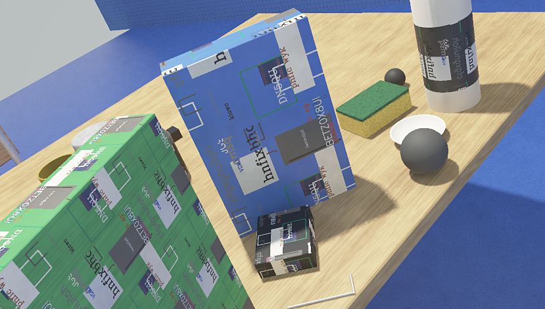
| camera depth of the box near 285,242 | 65.1 centimetres. |
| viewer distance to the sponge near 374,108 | 83.4 centimetres. |
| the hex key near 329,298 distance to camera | 58.4 centimetres. |
